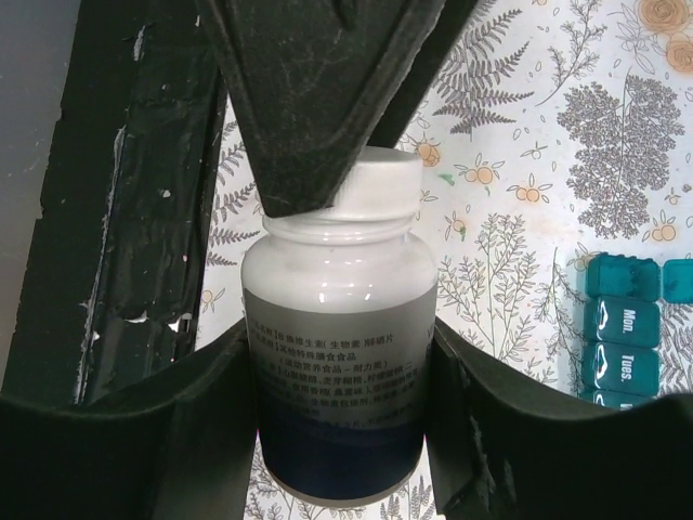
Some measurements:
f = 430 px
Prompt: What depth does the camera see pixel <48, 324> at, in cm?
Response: 29.7 cm.

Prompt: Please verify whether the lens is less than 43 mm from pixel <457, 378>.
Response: Nope.

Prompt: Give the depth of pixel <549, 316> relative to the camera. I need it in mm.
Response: 286 mm.

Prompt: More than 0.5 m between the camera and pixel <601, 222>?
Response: Nope.

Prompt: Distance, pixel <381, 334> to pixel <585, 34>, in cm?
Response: 35.0 cm.

